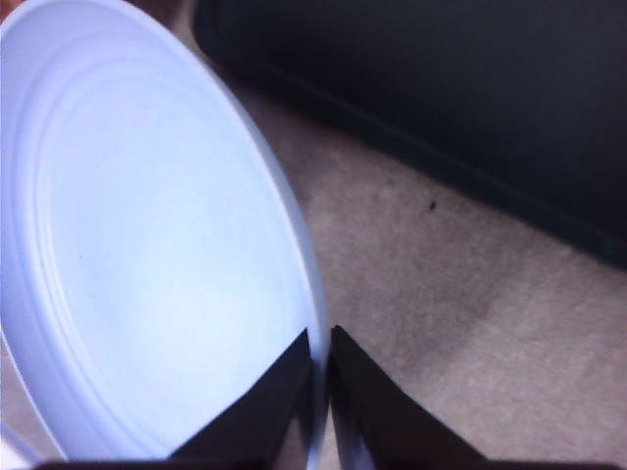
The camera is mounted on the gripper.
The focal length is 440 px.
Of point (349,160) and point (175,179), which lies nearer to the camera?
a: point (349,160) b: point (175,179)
b

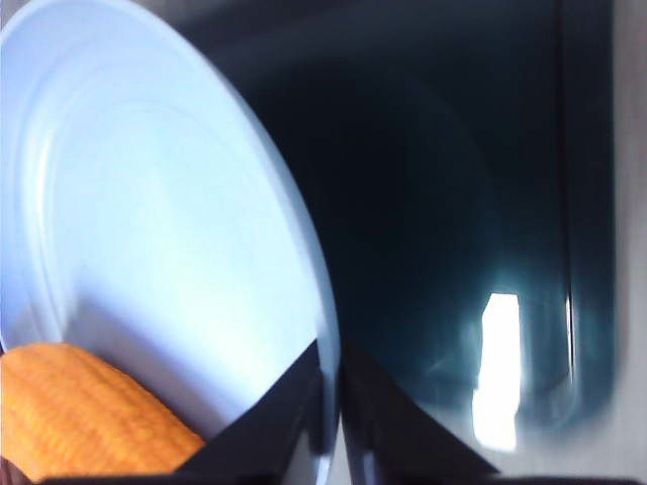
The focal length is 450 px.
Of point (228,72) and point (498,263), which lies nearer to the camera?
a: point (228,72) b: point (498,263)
b

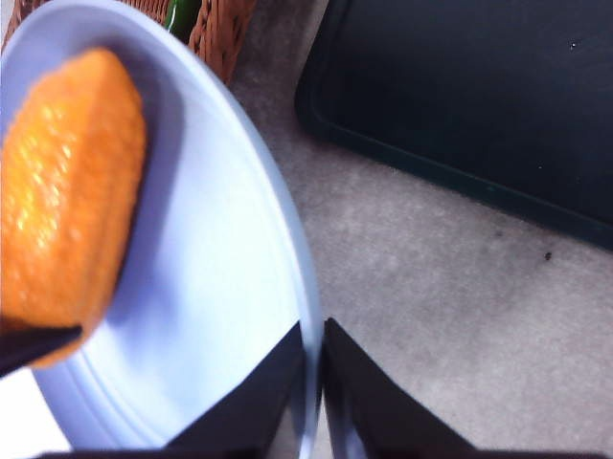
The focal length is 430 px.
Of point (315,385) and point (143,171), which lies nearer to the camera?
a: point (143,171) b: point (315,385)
b

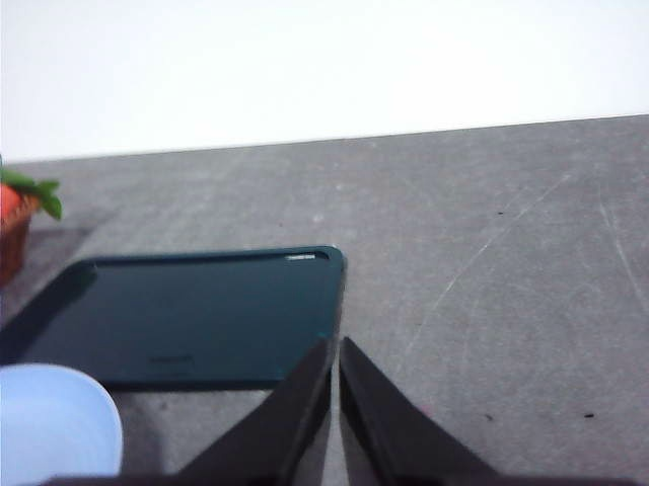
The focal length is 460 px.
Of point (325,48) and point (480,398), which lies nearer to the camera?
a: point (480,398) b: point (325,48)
a

